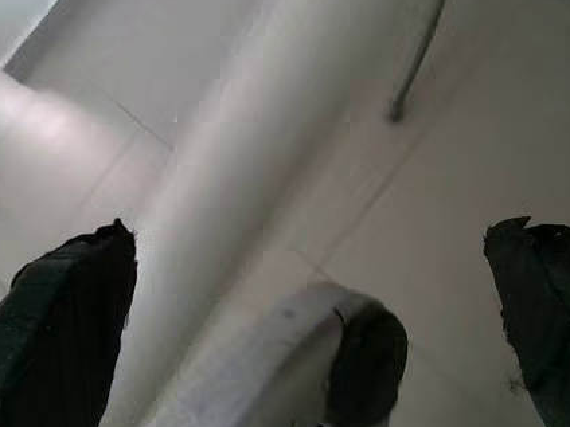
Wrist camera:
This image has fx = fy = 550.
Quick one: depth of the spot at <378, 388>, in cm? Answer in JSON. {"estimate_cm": 37.6}
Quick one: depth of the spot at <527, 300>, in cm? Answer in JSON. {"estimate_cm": 8.8}
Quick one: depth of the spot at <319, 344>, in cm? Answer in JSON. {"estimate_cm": 33.9}
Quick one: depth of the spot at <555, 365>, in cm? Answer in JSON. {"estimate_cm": 8.1}
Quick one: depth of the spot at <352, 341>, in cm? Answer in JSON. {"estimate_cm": 36.0}
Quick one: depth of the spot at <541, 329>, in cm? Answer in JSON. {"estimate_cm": 8.4}
